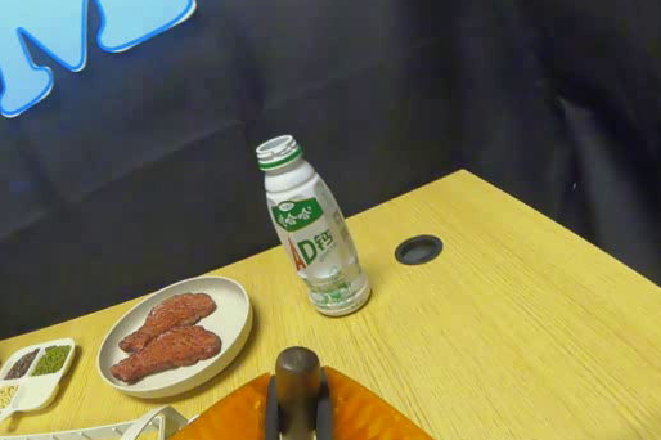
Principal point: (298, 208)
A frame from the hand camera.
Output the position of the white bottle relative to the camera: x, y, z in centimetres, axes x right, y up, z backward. [0.5, -0.6, -33.7]
